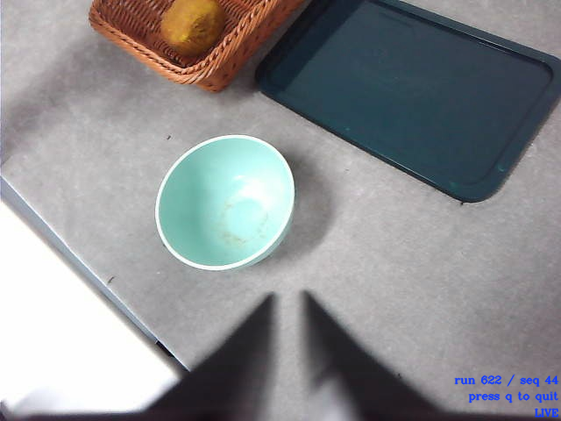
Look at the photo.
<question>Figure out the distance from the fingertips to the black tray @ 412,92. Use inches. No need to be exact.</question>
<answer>13 in away.</answer>
